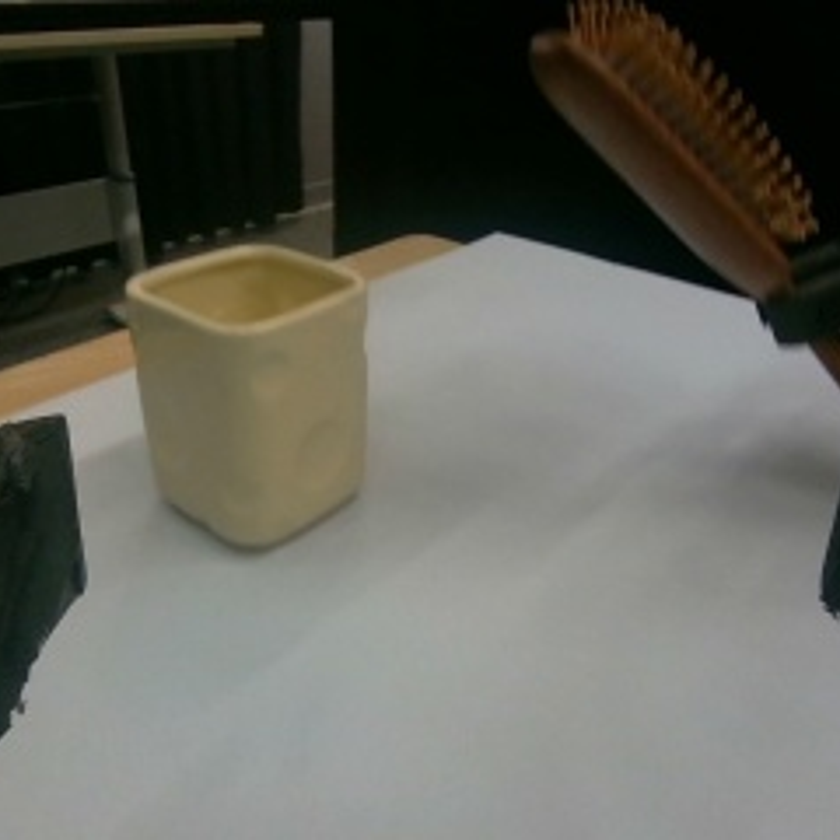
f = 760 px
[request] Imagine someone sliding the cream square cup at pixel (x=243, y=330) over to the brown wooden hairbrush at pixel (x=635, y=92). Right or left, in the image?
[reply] Right
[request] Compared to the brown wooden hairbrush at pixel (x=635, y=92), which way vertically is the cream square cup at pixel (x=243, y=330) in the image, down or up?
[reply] Down
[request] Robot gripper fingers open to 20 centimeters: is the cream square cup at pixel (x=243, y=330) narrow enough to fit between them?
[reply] Yes
